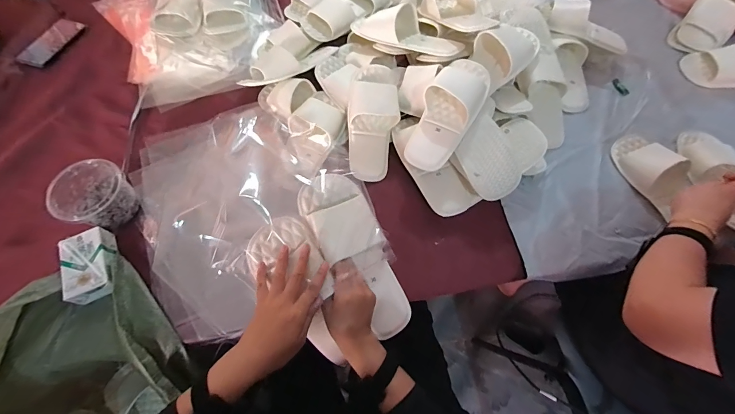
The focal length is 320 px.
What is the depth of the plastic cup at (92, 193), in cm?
57.1
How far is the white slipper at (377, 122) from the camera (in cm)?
66.1
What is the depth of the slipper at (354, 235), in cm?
50.3
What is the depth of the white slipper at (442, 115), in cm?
59.9
